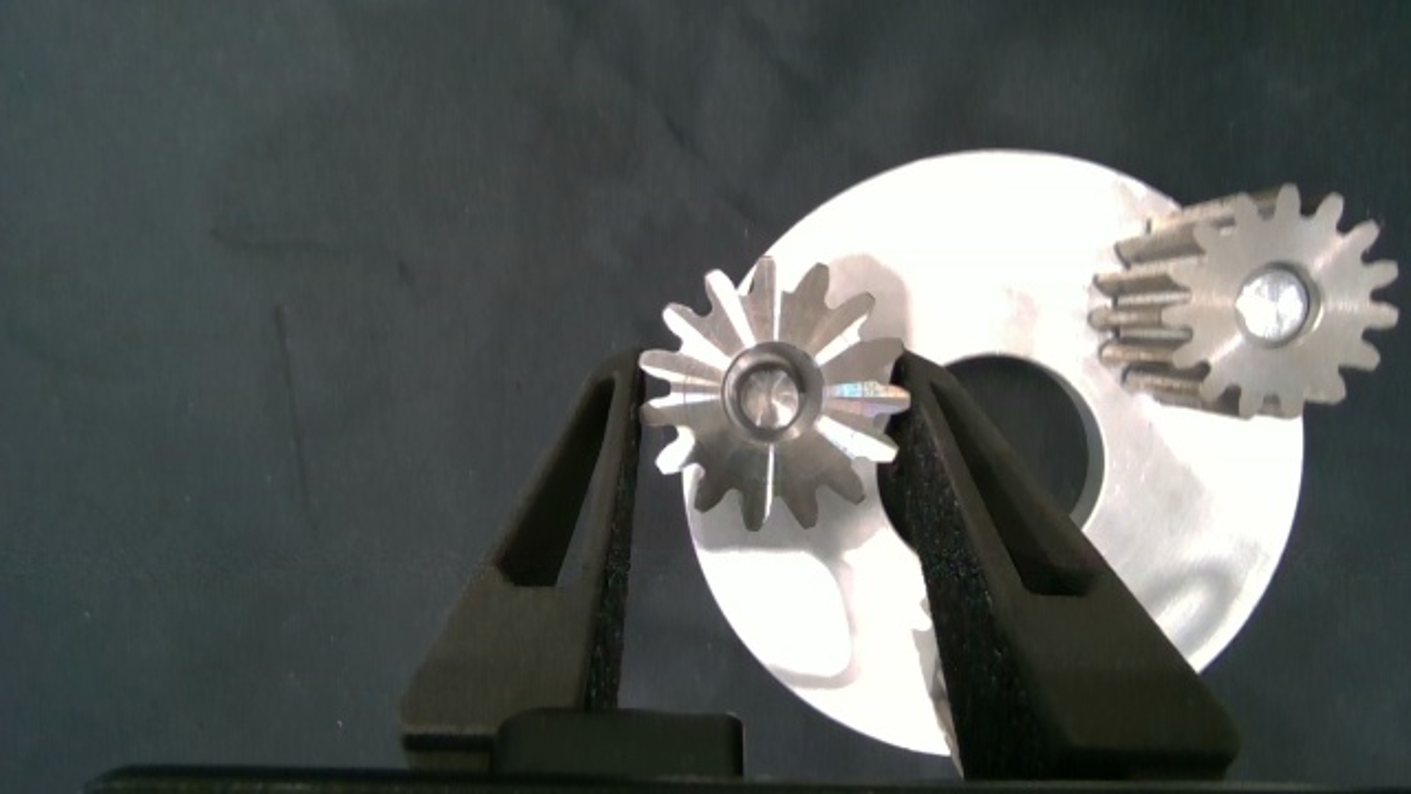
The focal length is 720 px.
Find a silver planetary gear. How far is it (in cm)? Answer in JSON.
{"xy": [1237, 318], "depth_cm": 13.0}
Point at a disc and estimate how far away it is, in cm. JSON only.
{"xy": [973, 234], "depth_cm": 15.3}
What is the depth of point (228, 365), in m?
0.169
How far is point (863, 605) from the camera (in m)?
0.162
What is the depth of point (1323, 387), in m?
0.132
